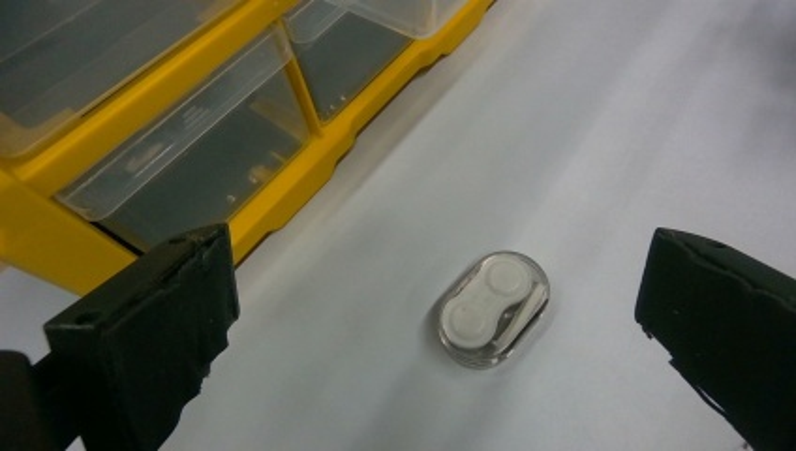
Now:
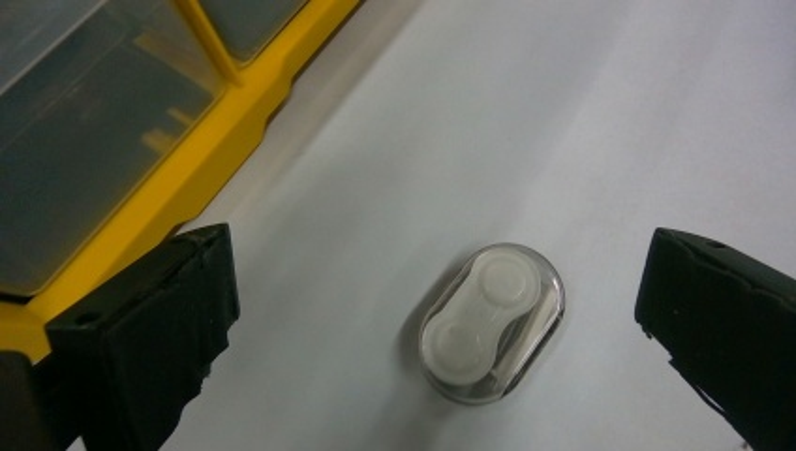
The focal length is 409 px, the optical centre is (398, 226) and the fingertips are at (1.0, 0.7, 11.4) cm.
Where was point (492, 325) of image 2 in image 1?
[494, 308]
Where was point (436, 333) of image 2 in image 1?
[452, 311]
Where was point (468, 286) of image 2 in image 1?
[477, 280]
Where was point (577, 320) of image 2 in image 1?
[562, 314]
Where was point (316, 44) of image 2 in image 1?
[376, 109]
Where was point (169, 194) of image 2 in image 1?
[265, 210]
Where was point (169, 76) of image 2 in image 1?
[272, 129]
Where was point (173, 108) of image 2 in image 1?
[273, 151]
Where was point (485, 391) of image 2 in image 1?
[487, 358]
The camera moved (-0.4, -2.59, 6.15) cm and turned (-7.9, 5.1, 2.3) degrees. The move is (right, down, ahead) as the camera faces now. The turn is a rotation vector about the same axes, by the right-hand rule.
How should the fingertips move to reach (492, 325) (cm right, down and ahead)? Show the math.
In image 1: (494, 308)
Lens distortion: small
Corrected for the turn = (494, 308) rotated by (7.9, -5.1, -2.3) degrees = (457, 247)
Shift in y = 247 - 325 = -78 px
Pixels from centre = 247 - 226 = 21 px
Depth = (focal length * move down - pixels from centre * move ahead) / shift = (409 * (-2.59) - 21 * 6.15) / (-78) = (-1059.31 - 129.15) / (-78) = -1188.46 / (-78) = 15.2 cm
Right of the camera = (x - centre x) * depth / focal length = (492 - 398) * 15.2 / 409 = 3.5 cm
Down from the camera = (y - centre y) * depth / focal length = (325 - 226) * 15.2 / 409 = 3.7 cm
From the fingertips = (right, down, depth) - fingertips = (3.5, 3.7, 15.2) - (1.0, 0.7, 11.4) = (2.5, 3.0, 3.8) cm
Would closing now pinch that exact spot? no
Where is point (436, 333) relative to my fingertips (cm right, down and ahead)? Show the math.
In image 1: (452, 311)
Lens distortion: small
Corrected for the turn = (452, 311) rotated by (7.9, -5.1, -2.3) degrees = (417, 252)
Shift in y = 252 - 333 = -81 px
Pixels from centre = 252 - 226 = 26 px
Depth = (focal length * move down - pixels from centre * move ahead) / shift = (409 * (-2.59) - 26 * 6.15) / (-81) = (-1059.31 - 159.9) / (-81) = -1219.21 / (-81) = 15.1 cm
Right of the camera = (x - centre x) * depth / focal length = (436 - 398) * 15.1 / 409 = 1.4 cm
Down from the camera = (y - centre y) * depth / focal length = (333 - 226) * 15.1 / 409 = 4.0 cm
From the fingertips = (right, down, depth) - fingertips = (1.4, 4.0, 15.1) - (1.0, 0.7, 11.4) = (0.4, 3.3, 3.7) cm
Would closing now pinch that exact spot? no
